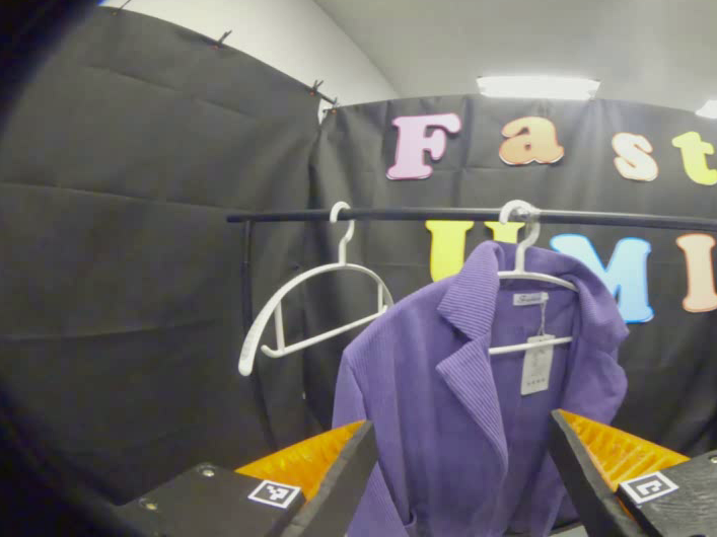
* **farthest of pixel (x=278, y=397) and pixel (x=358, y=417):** pixel (x=278, y=397)
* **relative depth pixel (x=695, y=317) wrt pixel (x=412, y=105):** -63 centimeters
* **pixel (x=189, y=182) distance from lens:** 92 centimeters
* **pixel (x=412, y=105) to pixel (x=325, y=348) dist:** 122 centimeters
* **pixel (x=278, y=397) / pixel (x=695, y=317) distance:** 156 centimeters
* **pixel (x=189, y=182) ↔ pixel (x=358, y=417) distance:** 96 centimeters
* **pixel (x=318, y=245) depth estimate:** 127 centimeters
